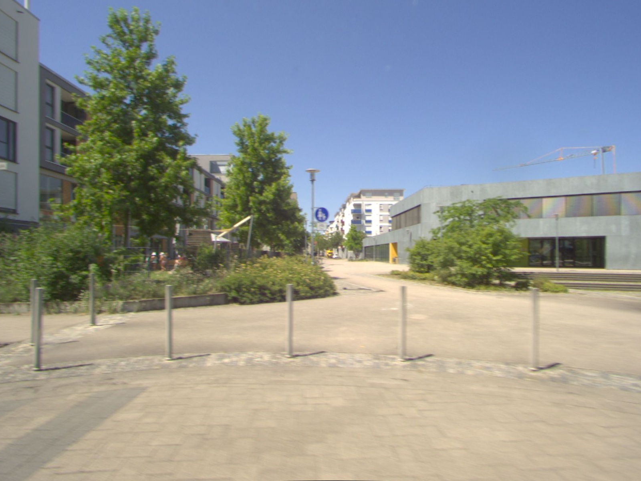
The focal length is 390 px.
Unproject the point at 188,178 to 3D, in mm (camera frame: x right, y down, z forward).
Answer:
(-4200, -1902, 12686)

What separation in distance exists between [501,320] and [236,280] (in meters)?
6.94

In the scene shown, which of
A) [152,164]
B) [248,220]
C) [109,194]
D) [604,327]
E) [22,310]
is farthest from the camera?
[248,220]

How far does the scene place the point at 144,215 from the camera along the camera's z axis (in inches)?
551

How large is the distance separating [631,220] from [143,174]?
129ft

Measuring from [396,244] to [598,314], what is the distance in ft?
165

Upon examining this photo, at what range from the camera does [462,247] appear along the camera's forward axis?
1766 centimetres

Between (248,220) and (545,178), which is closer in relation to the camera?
(248,220)

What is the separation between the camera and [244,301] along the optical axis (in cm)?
1130

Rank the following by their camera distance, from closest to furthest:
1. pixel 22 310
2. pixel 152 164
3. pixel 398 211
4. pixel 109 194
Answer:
1. pixel 22 310
2. pixel 109 194
3. pixel 152 164
4. pixel 398 211

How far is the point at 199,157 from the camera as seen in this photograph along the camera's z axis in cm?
1382

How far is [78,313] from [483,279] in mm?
14257

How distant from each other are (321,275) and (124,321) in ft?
25.3

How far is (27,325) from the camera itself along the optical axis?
726 centimetres

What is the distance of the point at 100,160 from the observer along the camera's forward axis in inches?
463

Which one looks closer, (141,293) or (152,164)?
(141,293)

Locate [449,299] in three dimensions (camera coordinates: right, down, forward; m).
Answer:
(3.86, 1.71, 11.63)

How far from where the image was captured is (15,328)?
6.99 metres

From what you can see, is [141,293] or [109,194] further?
[109,194]

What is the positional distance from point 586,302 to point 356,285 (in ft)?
30.0

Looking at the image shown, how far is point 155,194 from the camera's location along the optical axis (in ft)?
41.1

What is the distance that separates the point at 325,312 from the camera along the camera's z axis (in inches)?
350

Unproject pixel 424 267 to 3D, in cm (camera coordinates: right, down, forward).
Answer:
(637, 157, 2386)
